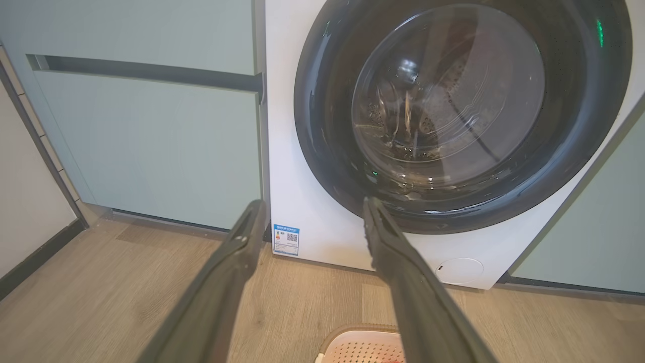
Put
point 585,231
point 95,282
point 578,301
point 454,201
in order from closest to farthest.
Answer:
point 454,201 → point 585,231 → point 95,282 → point 578,301

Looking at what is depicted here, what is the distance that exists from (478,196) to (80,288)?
0.936 m

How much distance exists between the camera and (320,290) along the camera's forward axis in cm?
63.4

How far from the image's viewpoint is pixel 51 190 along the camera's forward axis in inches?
25.23

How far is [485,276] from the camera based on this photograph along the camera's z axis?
24.30 inches

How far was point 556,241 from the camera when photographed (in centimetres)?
54.5

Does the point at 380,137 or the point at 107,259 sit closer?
the point at 380,137

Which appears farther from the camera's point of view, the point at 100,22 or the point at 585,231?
the point at 585,231

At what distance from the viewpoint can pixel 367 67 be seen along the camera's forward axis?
391 millimetres

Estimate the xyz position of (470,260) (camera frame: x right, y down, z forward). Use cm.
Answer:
(36.2, 20.9, 59.1)

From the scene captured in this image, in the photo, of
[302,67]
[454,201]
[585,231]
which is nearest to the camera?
[302,67]

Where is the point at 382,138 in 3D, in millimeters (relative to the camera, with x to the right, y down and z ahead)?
(116, -69, 471)

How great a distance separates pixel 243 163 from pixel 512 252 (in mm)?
648

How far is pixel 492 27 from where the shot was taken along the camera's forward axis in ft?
1.135

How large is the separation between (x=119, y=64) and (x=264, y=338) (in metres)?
0.625

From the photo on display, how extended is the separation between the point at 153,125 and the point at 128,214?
0.413m

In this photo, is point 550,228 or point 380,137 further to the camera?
point 550,228

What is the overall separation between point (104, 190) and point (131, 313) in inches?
12.97

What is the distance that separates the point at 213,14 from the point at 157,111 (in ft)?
0.758

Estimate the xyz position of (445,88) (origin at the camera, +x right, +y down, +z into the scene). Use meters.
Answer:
(0.210, -0.145, 0.412)

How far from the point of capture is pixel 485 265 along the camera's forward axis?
596 mm

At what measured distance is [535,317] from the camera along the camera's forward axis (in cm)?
62.6

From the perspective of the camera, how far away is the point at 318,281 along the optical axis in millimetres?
656
